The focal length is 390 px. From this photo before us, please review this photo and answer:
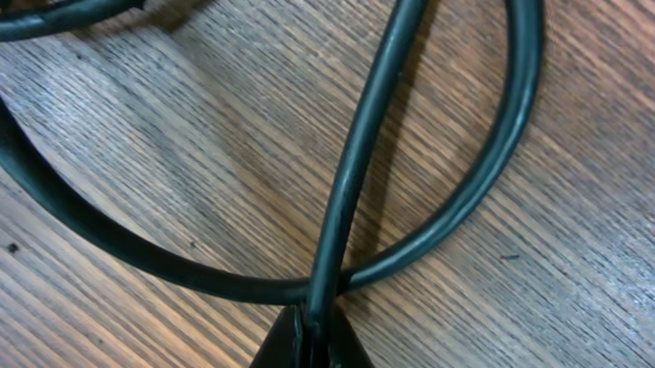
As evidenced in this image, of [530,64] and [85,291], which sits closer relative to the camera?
[530,64]

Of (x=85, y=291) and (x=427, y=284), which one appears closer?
(x=427, y=284)

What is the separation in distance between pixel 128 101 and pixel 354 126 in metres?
0.057

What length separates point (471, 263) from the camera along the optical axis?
0.087 meters

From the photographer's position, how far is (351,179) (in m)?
0.079

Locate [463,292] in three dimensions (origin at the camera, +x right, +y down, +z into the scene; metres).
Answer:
(0.031, 0.025, 0.089)

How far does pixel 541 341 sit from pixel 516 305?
0.011 meters

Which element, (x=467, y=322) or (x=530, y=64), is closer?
(x=530, y=64)

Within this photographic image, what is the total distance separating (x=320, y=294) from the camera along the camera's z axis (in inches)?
3.29

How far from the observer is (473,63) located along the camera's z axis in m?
0.074

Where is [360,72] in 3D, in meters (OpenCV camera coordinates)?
(0.007, -0.023, 0.079)

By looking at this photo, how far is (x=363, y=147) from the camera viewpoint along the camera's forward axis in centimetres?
7.8

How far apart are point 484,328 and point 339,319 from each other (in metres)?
0.035

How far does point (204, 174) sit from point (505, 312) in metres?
0.077

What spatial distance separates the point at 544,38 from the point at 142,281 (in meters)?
0.114

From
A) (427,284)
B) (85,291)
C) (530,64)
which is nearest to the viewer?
(530,64)

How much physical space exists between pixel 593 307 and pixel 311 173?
0.067 metres

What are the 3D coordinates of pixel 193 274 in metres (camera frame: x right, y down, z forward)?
(-0.030, 0.020, 0.084)

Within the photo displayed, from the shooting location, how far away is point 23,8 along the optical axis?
9.0 centimetres

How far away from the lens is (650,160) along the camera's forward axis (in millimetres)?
73

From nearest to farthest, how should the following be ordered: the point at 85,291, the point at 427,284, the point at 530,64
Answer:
1. the point at 530,64
2. the point at 427,284
3. the point at 85,291

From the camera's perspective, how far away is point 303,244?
9.4cm

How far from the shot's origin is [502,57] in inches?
2.88
